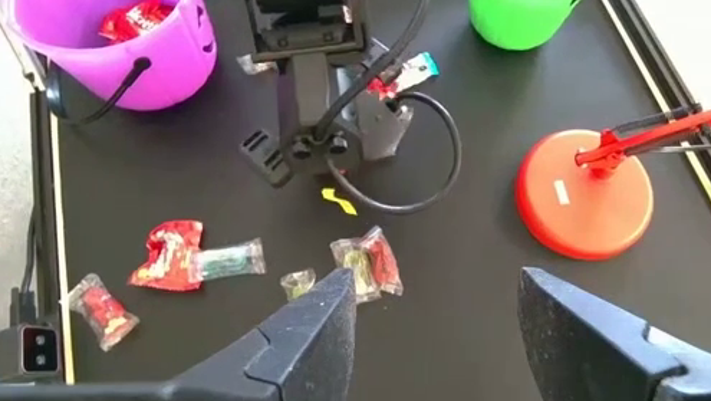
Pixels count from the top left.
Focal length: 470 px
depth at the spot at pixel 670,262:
0.473 m
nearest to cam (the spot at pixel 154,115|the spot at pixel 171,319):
the spot at pixel 171,319
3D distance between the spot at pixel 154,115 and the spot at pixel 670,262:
0.610 m
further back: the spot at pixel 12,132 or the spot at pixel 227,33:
the spot at pixel 12,132
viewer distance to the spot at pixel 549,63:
0.571 m
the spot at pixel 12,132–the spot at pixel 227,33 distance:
1.305 m
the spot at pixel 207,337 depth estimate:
0.477 m
